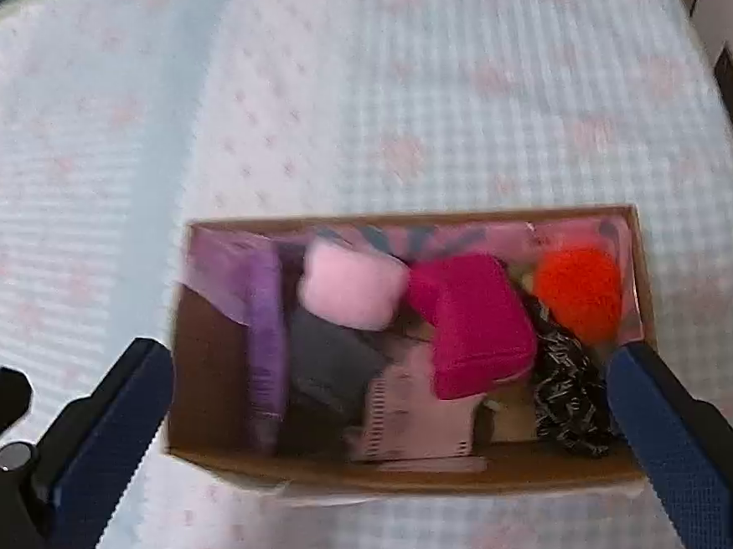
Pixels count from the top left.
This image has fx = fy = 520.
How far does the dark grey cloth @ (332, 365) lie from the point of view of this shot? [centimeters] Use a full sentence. The dark grey cloth @ (332, 365) has a depth from the camera of 32 cm.
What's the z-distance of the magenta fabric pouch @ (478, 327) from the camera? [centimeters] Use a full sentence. In camera coordinates, the magenta fabric pouch @ (478, 327) has a depth of 29 cm.
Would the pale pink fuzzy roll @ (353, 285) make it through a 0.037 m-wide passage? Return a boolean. false
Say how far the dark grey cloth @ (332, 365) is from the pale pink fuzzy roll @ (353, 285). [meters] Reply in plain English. Straight-line distance, the dark grey cloth @ (332, 365) to the pale pink fuzzy roll @ (353, 285): 0.05 m.
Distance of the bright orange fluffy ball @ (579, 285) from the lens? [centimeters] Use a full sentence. The camera is separated from the bright orange fluffy ball @ (579, 285) by 32 cm.
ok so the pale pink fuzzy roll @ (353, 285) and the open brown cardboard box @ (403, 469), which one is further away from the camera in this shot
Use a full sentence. Checking the pale pink fuzzy roll @ (353, 285) against the open brown cardboard box @ (403, 469), the farther from the camera turns out to be the pale pink fuzzy roll.
